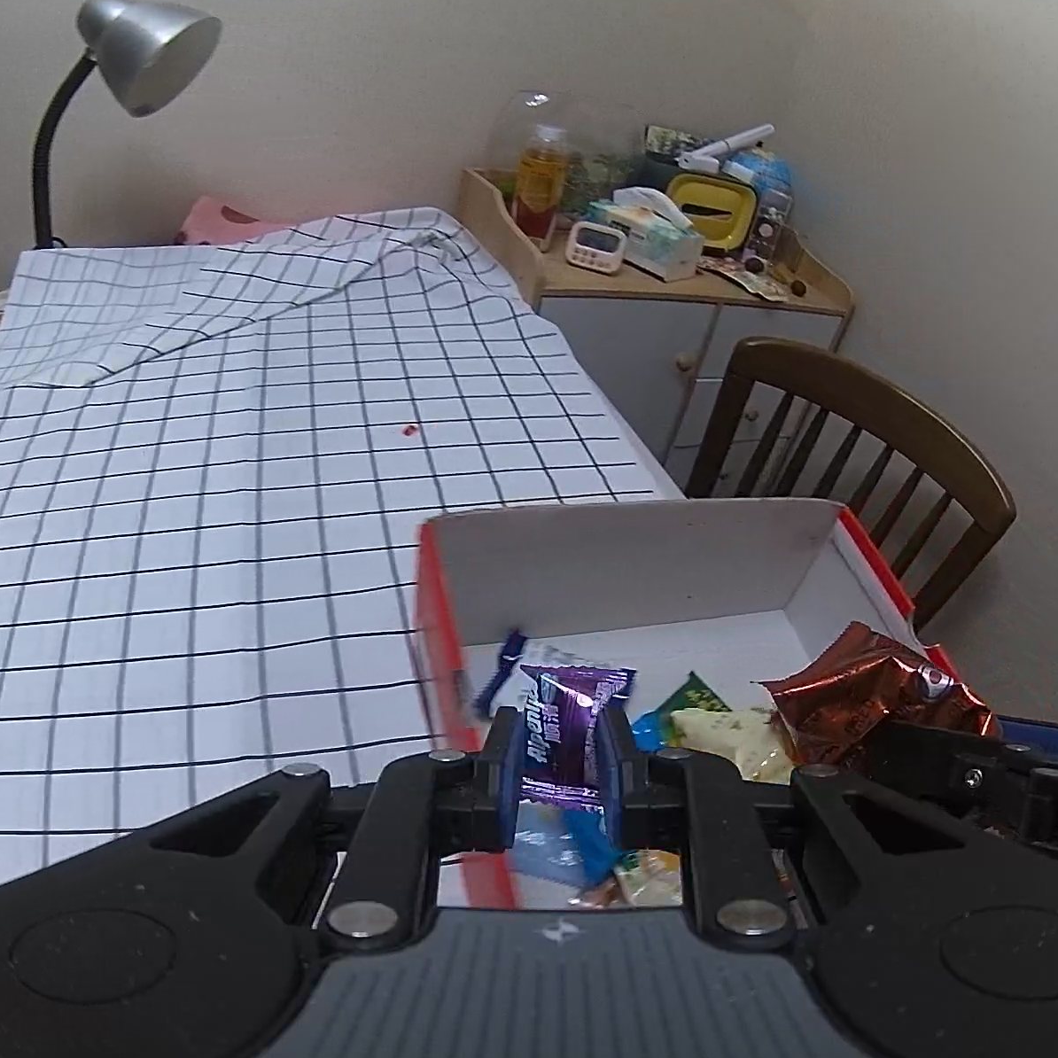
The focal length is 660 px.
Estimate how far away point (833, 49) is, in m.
0.872
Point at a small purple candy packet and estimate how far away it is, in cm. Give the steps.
Pixel: (567, 700)
Edge pixels: (569, 807), (577, 667)
Size in the image = √((577 - 569)² + (807 - 667)²) = 140 px
Physical size ≈ 3.5 cm
Distance from the camera = focal length × physical size / size in the image = 660 × 3.5 / 140 = 16.5 cm
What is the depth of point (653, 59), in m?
0.890
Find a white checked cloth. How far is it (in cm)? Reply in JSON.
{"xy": [144, 592], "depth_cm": 39.4}
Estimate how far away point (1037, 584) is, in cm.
80.7
